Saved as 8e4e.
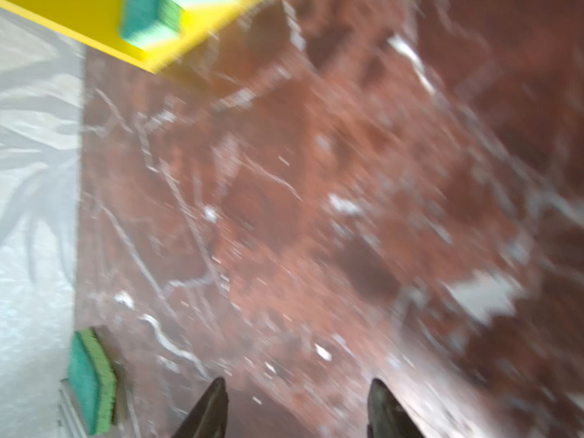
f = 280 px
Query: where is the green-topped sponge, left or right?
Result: left
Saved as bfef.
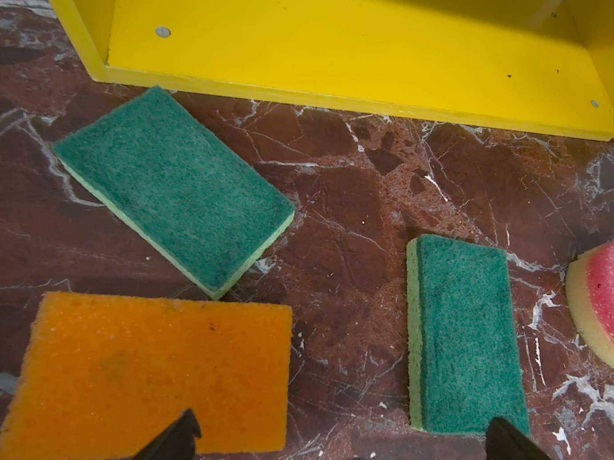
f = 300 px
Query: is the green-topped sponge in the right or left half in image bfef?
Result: right
